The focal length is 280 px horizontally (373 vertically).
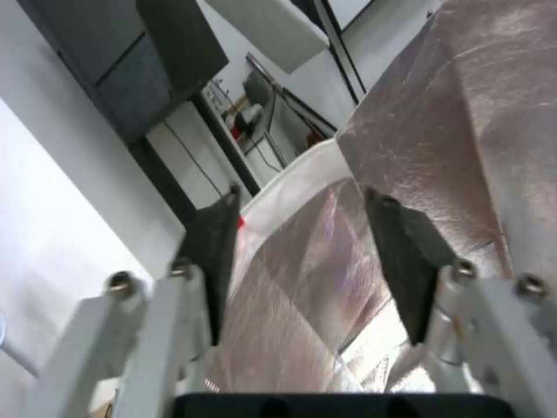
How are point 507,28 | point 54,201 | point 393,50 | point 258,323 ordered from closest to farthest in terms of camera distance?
point 507,28
point 258,323
point 54,201
point 393,50

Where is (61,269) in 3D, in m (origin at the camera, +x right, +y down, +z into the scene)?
(-0.594, 0.123, 0.763)

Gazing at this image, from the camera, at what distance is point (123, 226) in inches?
29.19

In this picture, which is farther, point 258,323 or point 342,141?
point 258,323

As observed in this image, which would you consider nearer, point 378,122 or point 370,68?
point 378,122

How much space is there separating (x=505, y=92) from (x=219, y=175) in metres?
1.130

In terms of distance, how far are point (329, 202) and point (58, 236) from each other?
78.8 cm

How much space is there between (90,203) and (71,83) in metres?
0.272

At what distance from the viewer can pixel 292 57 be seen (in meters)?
1.709

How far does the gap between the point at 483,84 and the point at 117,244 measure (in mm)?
779

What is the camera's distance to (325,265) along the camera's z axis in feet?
0.815

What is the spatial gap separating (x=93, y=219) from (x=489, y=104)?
79.3cm

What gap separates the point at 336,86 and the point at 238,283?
2.805 metres

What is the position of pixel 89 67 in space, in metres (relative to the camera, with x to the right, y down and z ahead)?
(-0.434, -0.243, 0.640)

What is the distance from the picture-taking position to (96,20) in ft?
2.163

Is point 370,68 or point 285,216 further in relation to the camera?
point 370,68

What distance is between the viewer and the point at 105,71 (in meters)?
0.665

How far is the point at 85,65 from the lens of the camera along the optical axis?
2.078 ft

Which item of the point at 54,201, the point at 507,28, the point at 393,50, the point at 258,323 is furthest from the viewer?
the point at 393,50

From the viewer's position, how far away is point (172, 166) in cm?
96.6

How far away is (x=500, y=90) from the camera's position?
0.192 metres

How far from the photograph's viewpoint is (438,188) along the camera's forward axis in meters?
0.230

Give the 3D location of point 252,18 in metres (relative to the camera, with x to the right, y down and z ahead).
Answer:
(-0.141, -0.737, 1.450)
